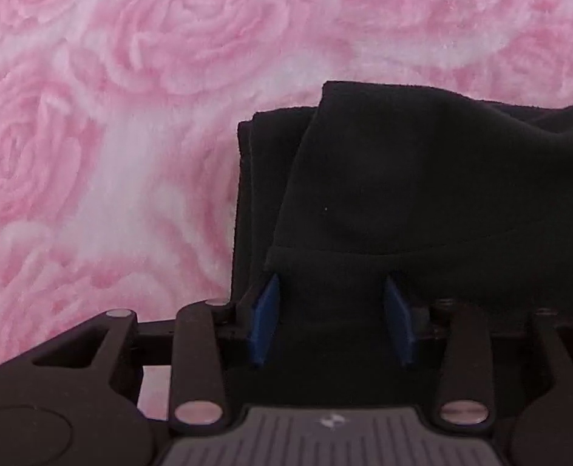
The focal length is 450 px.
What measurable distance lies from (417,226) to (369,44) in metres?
0.093

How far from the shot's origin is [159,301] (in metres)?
0.189

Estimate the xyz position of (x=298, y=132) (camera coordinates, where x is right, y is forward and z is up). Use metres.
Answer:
(0.004, 0.167, 0.037)

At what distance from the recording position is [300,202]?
0.520ft

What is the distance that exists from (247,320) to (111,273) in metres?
0.116

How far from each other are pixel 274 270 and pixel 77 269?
0.111 m

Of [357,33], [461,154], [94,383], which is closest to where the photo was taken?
[94,383]

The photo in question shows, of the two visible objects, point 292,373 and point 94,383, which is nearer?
point 94,383

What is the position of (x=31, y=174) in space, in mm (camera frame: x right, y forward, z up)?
(-145, 226, 29)

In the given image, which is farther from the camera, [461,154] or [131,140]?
[131,140]

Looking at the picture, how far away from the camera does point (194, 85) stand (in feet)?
0.687

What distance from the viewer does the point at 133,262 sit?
0.197 m

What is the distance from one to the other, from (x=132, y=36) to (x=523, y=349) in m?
0.239

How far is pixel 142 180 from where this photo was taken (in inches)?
8.06

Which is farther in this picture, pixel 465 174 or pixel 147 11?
pixel 147 11

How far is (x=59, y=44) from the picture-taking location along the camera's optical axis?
0.245 m

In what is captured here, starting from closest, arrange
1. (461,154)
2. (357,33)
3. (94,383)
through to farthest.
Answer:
(94,383) < (461,154) < (357,33)

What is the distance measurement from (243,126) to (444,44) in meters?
0.096

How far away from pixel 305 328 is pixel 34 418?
0.353ft

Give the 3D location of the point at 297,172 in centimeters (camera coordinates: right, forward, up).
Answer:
(0.4, 16.0, 2.1)

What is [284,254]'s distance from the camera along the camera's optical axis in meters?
0.157

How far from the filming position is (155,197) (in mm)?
201

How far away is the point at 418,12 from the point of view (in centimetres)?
18.9
